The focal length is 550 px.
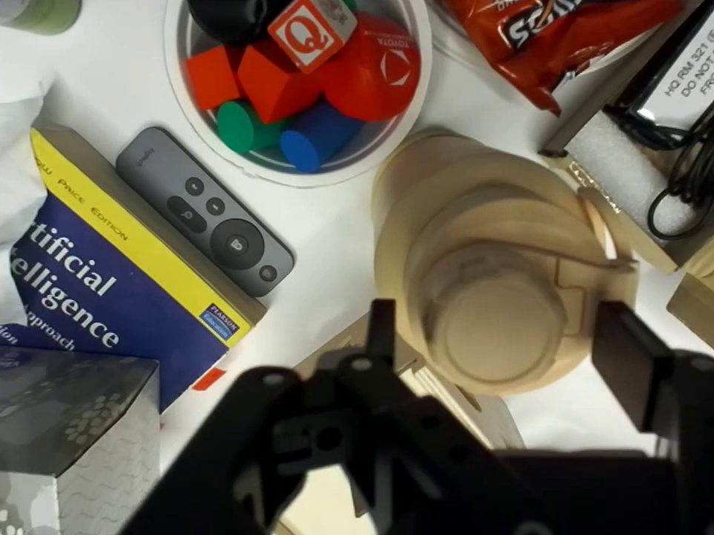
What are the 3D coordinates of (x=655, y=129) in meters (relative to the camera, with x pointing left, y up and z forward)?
(-0.196, 0.091, 0.345)

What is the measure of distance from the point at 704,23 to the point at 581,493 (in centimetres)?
35.7

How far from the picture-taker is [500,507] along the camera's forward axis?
7.2cm

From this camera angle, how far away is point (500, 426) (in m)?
0.344

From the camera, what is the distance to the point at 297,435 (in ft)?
0.373

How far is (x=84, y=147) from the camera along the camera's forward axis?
1.266 feet

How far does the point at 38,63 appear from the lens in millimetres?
384

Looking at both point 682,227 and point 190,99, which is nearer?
point 190,99

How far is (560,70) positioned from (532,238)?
218 millimetres

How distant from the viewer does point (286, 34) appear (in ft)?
0.931

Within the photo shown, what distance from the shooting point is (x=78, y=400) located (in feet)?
1.099

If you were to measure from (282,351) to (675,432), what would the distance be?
14.54 inches

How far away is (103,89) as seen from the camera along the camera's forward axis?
387 mm

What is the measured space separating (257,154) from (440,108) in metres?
0.131

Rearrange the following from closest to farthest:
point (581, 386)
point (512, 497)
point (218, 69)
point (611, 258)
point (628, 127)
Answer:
point (512, 497), point (611, 258), point (218, 69), point (628, 127), point (581, 386)

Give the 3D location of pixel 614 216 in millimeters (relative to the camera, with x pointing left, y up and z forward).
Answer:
(-92, 18, 189)

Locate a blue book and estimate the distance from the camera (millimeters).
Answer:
(87, 282), 381 millimeters

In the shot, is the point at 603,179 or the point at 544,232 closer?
the point at 544,232
